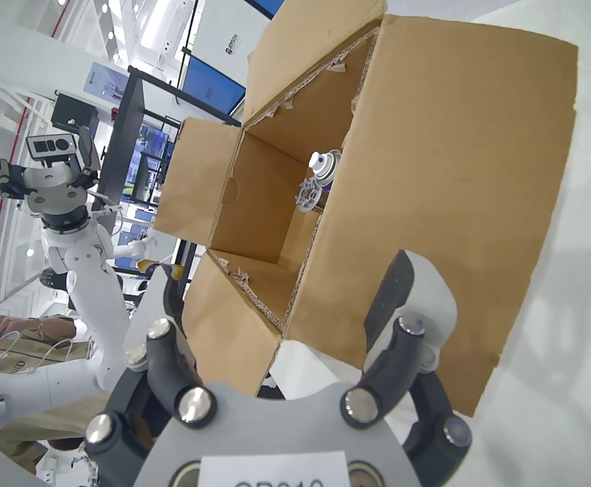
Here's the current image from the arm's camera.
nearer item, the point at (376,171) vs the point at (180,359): The point at (180,359).
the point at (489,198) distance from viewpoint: 4.9 inches.
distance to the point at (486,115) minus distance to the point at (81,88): -93.5 inches.
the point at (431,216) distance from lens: 5.3 inches.
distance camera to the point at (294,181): 17.7 inches.
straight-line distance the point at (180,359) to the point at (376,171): 5.7 inches.
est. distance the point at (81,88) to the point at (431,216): 159.7 inches.
